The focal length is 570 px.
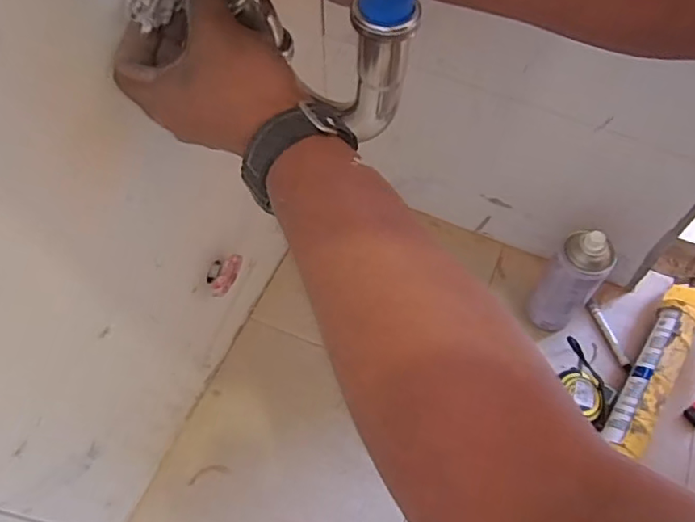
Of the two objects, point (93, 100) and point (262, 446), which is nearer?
point (93, 100)

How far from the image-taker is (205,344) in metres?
0.674

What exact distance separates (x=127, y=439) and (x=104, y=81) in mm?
360

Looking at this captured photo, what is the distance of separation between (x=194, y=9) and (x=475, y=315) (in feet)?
0.744

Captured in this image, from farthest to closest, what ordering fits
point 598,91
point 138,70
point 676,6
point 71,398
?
1. point 598,91
2. point 71,398
3. point 138,70
4. point 676,6

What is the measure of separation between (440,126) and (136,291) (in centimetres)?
40.3

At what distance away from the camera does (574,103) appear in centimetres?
58.3

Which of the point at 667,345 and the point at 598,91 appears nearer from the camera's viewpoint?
the point at 598,91

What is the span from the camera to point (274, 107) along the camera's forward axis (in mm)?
315

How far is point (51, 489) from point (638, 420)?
607 millimetres

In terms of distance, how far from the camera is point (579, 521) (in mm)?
193

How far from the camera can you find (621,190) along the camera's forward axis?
2.130ft

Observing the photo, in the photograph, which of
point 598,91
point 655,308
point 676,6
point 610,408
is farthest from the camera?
point 655,308

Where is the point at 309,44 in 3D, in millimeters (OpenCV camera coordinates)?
(-43, -249, 659)

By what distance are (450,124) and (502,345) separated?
0.486 meters

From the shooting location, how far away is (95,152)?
39.9 centimetres

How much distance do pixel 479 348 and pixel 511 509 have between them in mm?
67

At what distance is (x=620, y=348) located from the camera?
2.410 feet

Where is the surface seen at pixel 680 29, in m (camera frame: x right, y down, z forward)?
(0.186, -0.130, 0.307)

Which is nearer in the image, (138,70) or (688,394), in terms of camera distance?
(138,70)

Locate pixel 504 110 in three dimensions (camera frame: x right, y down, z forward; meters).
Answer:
(0.178, -0.170, 0.632)

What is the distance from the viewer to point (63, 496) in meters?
0.508

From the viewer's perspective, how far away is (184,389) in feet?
2.176
